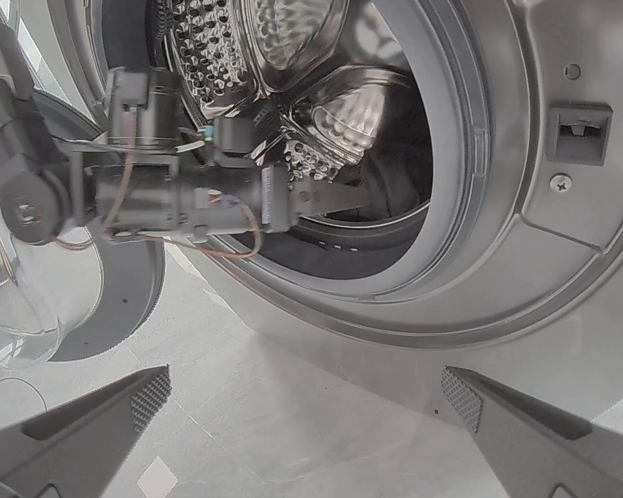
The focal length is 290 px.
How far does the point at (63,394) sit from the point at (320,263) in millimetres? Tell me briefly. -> Approximately 987 mm.
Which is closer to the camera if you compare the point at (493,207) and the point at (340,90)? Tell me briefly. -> Going with the point at (493,207).
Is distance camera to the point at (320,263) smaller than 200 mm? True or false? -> False.
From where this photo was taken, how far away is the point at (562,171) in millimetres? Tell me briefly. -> Its depth is about 88 mm.
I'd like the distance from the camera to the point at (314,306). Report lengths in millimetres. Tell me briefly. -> About 334 mm.
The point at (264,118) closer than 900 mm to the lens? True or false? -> True.
